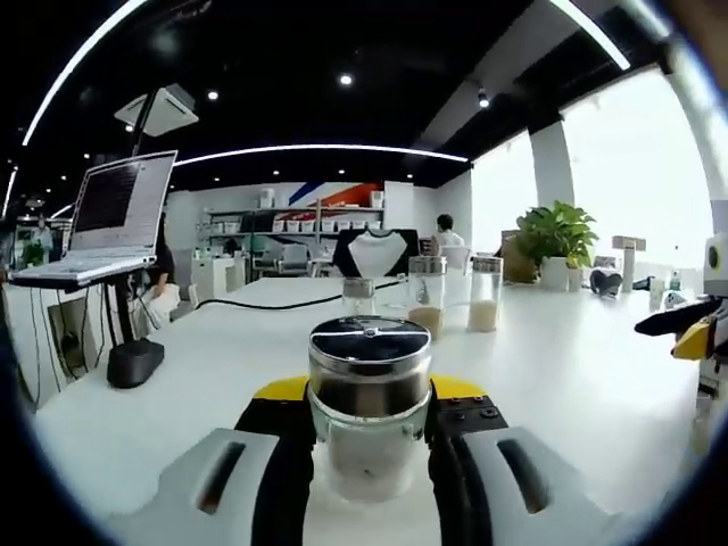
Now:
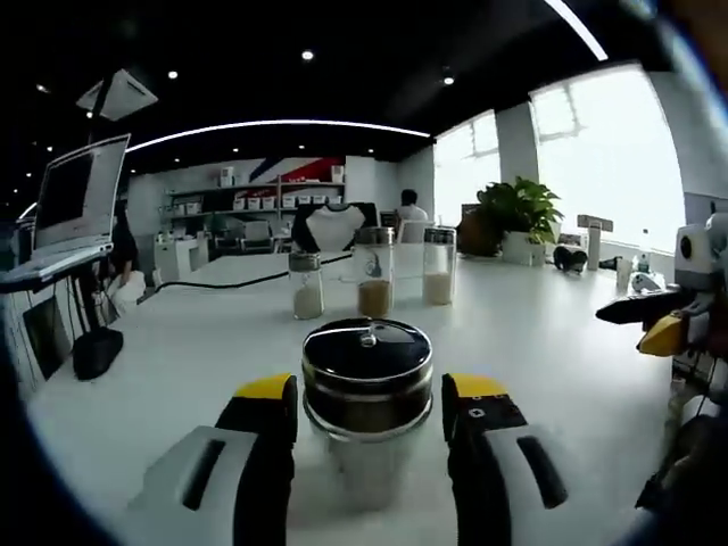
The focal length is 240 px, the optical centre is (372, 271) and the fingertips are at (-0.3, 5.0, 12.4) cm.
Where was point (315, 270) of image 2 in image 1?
[369, 297]
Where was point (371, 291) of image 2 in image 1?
[421, 318]
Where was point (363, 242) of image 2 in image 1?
[417, 271]
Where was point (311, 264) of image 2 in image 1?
[365, 291]
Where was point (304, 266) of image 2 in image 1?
[357, 293]
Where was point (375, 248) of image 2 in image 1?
[427, 277]
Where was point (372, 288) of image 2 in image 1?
[422, 315]
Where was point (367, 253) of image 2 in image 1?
[419, 281]
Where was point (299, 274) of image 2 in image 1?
[352, 300]
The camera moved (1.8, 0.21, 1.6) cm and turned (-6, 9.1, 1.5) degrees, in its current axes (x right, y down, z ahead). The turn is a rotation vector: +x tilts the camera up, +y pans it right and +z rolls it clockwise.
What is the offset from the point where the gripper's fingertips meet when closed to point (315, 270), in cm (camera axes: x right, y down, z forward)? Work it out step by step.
In image 1: (369, 297)
Lens distortion: too large to triangulate
Depth ≈ 30.8 cm
Right of the camera ≈ -7.5 cm
Down from the camera ≈ -0.2 cm
Offset = (right, down, depth) - fingertips = (-7.5, -0.2, 30.8) - (-0.3, 5.0, 12.4) = (-7.2, -5.2, 18.4) cm
Is that point where the fingertips would close? no
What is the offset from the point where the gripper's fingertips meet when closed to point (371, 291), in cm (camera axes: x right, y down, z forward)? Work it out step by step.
In image 1: (421, 318)
Lens distortion: too large to triangulate
Depth ≈ 31.5 cm
Right of the camera = (x - centre x) * depth / focal length = (371 - 372) * 31.5 / 240 = -0.1 cm
Down from the camera = (y - centre y) * depth / focal length = (291 - 271) * 31.5 / 240 = 2.6 cm
Offset = (right, down, depth) - fingertips = (-0.1, 2.6, 31.5) - (-0.3, 5.0, 12.4) = (0.2, -2.4, 19.1) cm
Is that point where the fingertips would close? no
